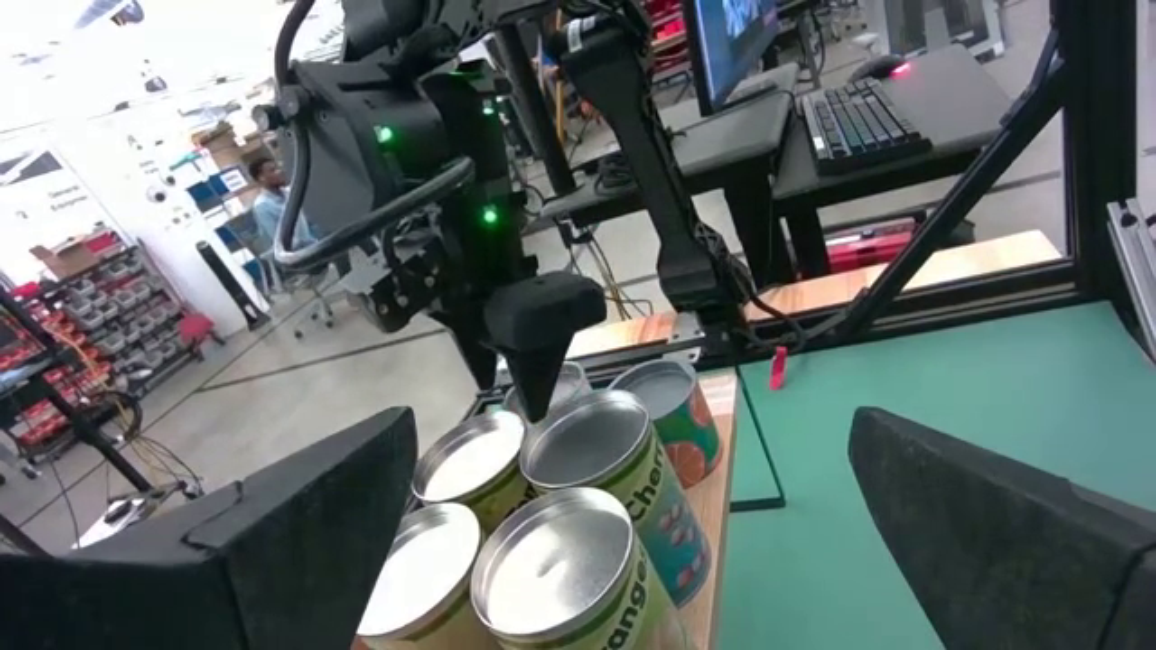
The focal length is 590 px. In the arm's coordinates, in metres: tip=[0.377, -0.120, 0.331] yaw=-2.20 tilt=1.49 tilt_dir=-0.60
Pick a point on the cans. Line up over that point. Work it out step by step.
Cans: pixel (560, 540)
Where the gripper would land: below the picture
Error right in the picture ≈ -0.055 m
Error up in the picture ≈ 0.081 m
Picture right, in the arm's axes = (cos(yaw), sin(yaw)) = (cos(-2.20), sin(-2.20)) = (-0.589, -0.808)
Picture up, in the arm's axes = (-sin(yaw), cos(yaw)) = (0.808, -0.589)
Move = error right × picture right + error up × picture up = -0.055 × (-0.589, -0.808) + 0.081 × (0.808, -0.589) = (0.098, -0.003) m
New position = tip + move = (0.377, -0.120) + (0.098, -0.003) = (0.475, -0.123) m
Distance to move = √(0.098² + (-0.003)²) = 0.098 m
Already lined up (within 0.02 m)? 0.098 ≥ 0.02, so no
